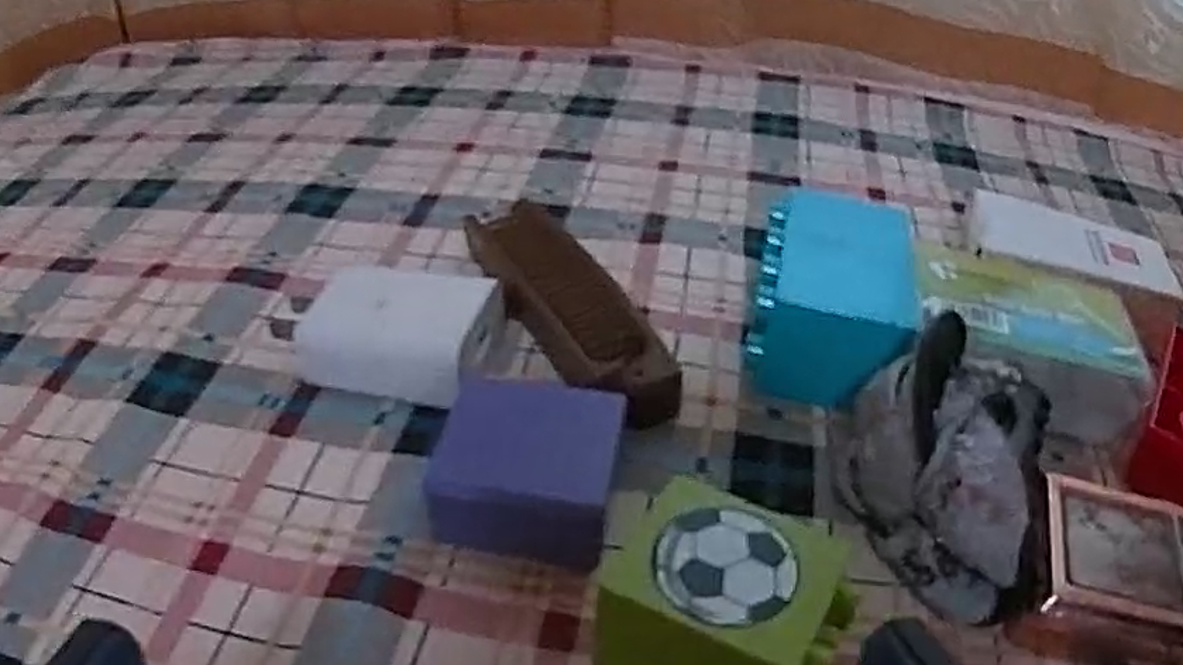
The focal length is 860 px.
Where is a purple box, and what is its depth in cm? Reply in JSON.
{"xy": [525, 471], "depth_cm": 18.2}
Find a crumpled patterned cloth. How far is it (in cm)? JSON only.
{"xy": [941, 471], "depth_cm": 15.9}
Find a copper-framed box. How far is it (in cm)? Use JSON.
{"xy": [1152, 565], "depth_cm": 15.0}
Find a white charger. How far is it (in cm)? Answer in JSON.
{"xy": [401, 333], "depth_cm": 21.9}
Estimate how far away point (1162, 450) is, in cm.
17.5
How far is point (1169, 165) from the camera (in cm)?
33.7
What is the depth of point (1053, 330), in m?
0.20
